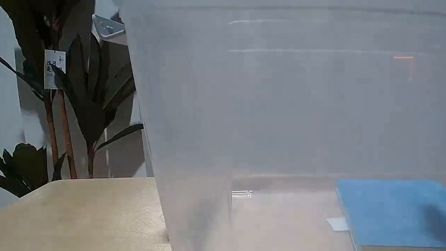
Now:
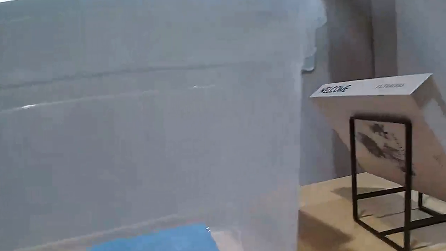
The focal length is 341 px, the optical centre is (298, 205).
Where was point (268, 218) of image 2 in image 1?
out of view
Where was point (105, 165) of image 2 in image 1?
out of view
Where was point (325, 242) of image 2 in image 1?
out of view
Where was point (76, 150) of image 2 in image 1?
out of view
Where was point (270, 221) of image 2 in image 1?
out of view
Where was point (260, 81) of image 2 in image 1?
out of view
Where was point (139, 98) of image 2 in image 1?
out of view
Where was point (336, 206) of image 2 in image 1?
out of view
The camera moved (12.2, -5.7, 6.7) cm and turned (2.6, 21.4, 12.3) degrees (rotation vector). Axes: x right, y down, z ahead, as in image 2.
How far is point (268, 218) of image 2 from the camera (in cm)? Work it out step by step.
In image 1: out of view, so can't triangulate
Estimated depth ~ 23.6 cm
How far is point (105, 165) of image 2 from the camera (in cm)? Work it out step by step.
In image 1: out of view, so can't triangulate
Estimated depth ~ 17.5 cm
